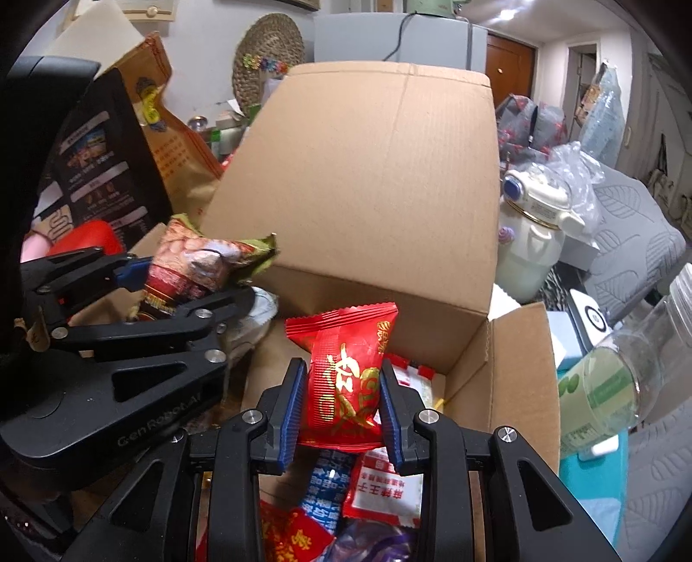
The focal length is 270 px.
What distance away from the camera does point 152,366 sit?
2.47 inches

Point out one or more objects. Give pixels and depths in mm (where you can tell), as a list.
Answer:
- white jug (532, 233): 207 mm
- clear plastic bottle (627, 367)
- small red snack packet (346, 380): 93 mm
- box (367, 172): 179 mm

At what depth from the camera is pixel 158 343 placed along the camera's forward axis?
0.258 ft

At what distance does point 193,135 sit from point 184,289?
0.18m

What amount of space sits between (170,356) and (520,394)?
14.0 centimetres

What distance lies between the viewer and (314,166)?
189mm

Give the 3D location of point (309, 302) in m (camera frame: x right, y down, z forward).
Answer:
(-0.023, 0.006, 0.199)

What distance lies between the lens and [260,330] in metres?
0.18

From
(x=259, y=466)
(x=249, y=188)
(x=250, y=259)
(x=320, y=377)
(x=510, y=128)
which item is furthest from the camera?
(x=510, y=128)

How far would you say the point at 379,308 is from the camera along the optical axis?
4.64 inches

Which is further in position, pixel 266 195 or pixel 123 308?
pixel 266 195

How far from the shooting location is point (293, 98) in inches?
8.33

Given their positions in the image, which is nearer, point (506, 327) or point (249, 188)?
point (506, 327)

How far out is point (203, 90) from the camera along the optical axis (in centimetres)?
38.8

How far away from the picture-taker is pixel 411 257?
0.538ft

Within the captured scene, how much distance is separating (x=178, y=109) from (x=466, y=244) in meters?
0.56

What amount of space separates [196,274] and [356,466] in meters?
0.13

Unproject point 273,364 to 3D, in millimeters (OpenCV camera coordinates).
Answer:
(-47, 49, 177)
